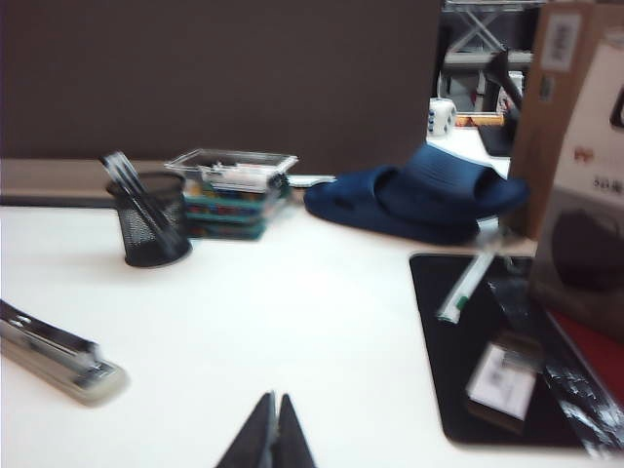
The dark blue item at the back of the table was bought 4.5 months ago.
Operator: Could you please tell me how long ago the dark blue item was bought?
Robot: 4.5 months ago
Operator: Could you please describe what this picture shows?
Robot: A slightly blurry view of a white tabletop with a pen holder, a stack of small trays, a dark blue fabric item, a black mat holding a few objects, and some boxes at the right, with dark gripper tips at the bottom edge.
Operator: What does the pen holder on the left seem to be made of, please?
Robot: It seems to be made of black metal mesh.
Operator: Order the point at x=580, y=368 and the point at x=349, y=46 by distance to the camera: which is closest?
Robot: The point at x=580, y=368.
